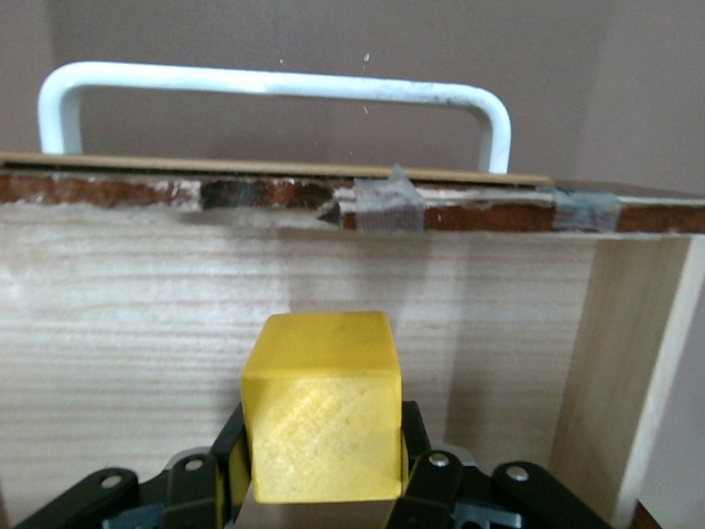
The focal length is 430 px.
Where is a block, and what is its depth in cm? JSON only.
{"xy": [321, 407], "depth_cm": 13.3}
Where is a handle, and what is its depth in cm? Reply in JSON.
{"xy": [275, 84], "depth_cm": 14.6}
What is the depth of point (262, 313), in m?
0.197
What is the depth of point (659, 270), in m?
0.164
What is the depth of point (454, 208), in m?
0.123
